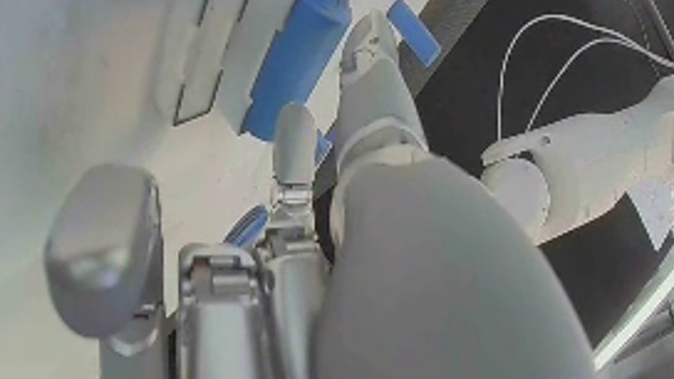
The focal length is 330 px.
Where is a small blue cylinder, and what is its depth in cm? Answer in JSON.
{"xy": [318, 21], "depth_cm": 11.1}
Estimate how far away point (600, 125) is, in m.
0.340
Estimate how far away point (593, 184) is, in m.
0.330
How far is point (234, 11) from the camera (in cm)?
9.7
